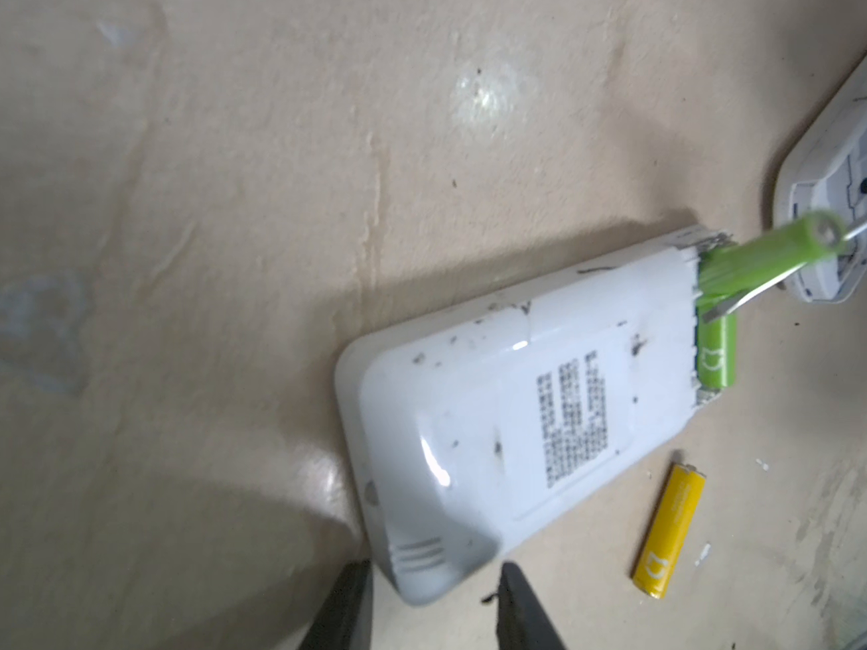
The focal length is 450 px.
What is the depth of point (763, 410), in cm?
19.2
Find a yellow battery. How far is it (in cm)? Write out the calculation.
Pixel: (663, 547)
Edges: (646, 593), (691, 467)
Span in pixels = sqrt((691 - 646)^2 + (593 - 467)^2) = 134 px
Real span ≈ 4.3 cm
Distance from the camera = focal length * real span / span in pixels = 450 * 4.3 / 134 = 14.4 cm
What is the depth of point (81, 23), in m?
0.062
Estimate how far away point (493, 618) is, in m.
0.125
